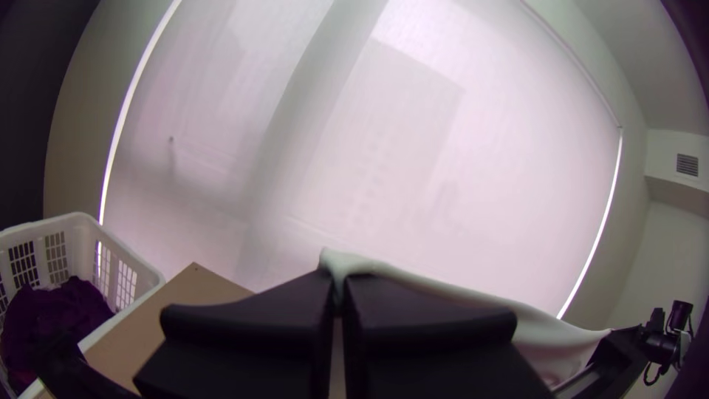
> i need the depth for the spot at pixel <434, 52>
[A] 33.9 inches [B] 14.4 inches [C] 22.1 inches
[C] 22.1 inches
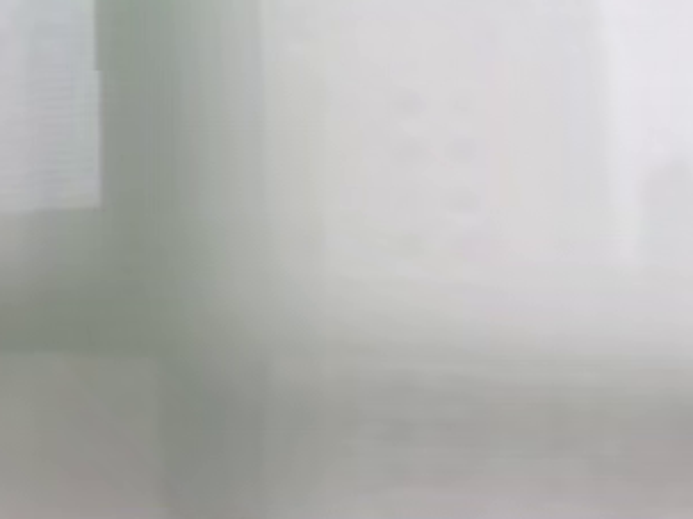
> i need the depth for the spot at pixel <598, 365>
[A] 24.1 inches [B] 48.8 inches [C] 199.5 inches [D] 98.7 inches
[A] 24.1 inches
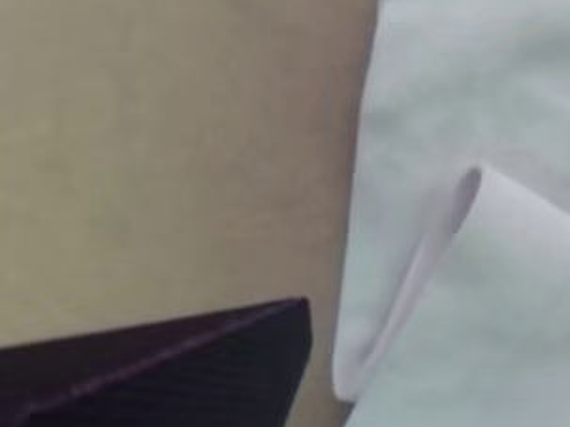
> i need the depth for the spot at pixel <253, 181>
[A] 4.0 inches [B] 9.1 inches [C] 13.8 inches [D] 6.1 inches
[D] 6.1 inches
